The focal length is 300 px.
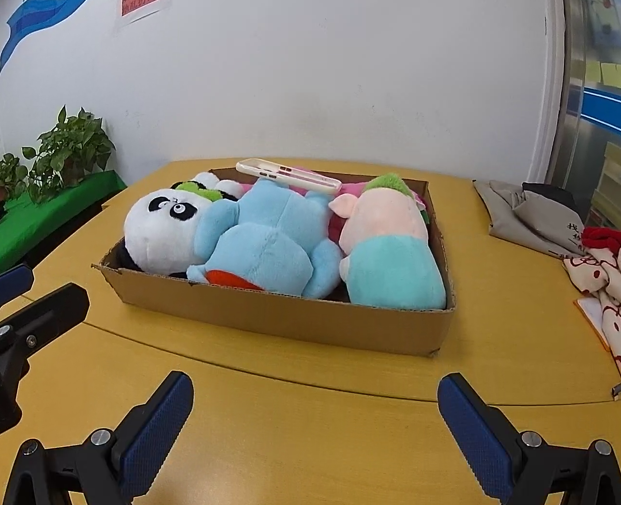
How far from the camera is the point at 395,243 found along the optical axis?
0.916 ft

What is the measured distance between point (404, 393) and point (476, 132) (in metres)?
0.823

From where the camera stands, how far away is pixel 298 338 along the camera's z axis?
31.8 centimetres

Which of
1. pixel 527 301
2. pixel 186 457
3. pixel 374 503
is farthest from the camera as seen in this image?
pixel 527 301

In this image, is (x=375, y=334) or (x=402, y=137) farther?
(x=402, y=137)

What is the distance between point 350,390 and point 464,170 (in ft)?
2.695

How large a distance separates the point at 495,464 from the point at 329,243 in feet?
1.014

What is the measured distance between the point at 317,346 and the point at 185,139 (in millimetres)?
959

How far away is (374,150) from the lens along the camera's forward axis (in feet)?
2.858

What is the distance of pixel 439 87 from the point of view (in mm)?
715

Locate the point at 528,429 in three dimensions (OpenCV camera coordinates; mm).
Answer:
(225, 173, 201)

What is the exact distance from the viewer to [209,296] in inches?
11.72

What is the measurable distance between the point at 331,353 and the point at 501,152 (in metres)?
0.854

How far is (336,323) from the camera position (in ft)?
0.935

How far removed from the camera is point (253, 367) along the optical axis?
28.9 cm

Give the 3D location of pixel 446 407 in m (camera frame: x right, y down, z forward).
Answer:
(0.052, 0.057, 0.092)

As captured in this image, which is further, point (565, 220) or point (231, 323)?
point (565, 220)

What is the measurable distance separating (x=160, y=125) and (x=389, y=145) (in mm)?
820

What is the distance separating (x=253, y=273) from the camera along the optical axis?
0.289 meters

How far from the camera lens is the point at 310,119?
0.859 meters

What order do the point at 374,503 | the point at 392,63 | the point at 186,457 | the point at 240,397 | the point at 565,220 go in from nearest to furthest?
the point at 374,503 → the point at 186,457 → the point at 240,397 → the point at 565,220 → the point at 392,63

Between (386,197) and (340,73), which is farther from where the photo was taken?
(340,73)

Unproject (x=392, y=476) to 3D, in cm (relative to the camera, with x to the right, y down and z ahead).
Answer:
(6.9, 18.4, 18.9)
